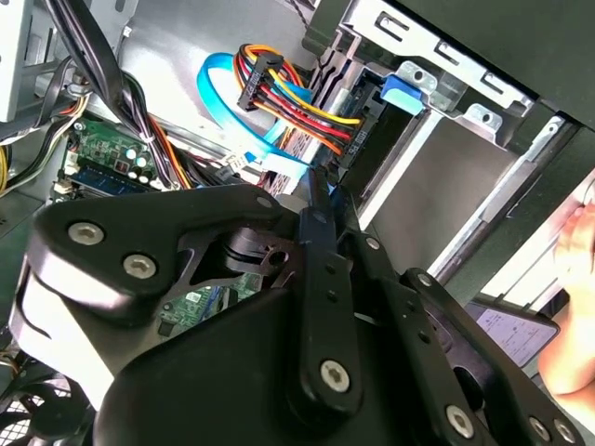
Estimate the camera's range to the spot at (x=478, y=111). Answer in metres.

0.152 m

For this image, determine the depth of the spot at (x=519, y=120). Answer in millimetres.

146 mm

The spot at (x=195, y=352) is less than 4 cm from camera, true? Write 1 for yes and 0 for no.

0

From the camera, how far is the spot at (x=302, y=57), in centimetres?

28.0 cm

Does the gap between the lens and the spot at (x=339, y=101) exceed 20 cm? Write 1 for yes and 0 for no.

0

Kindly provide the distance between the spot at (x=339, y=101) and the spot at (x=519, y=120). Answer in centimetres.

7.3 cm

